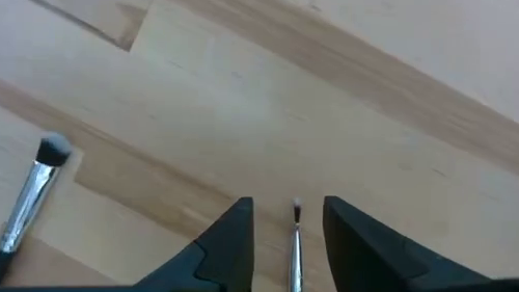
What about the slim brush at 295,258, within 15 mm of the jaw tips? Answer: no
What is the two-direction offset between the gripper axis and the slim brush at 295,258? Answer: 3 mm to the right, then 31 mm down
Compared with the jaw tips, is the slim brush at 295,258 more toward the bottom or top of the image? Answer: bottom
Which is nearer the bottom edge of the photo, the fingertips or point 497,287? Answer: point 497,287
